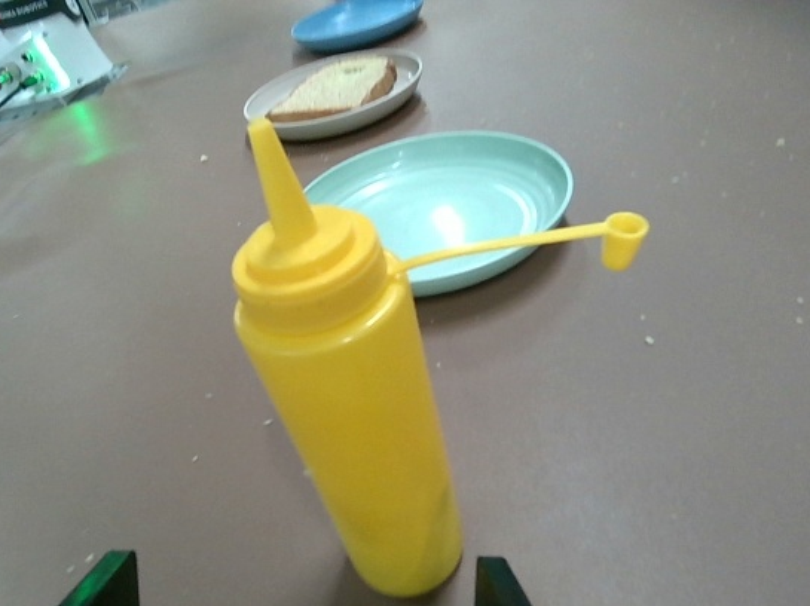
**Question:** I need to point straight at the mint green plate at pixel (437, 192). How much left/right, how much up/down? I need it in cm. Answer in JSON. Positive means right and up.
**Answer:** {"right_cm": 8.0, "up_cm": 15.4}

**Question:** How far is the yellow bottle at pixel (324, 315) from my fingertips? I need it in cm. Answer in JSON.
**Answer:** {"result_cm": 7.6}

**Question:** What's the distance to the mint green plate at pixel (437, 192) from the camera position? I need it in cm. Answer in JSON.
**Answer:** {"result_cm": 43.8}

